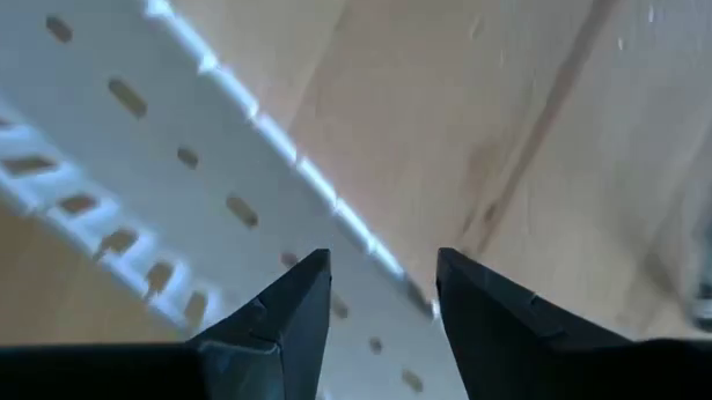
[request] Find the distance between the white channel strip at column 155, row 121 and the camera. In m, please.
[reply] 0.118 meters
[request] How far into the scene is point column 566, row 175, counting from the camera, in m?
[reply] 0.161 meters
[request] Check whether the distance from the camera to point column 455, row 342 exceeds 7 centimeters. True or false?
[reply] true
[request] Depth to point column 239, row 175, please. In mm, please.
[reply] 127 millimeters
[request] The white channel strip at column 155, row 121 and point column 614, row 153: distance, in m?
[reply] 0.184 meters
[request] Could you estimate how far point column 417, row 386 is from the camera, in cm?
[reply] 15.9 centimeters
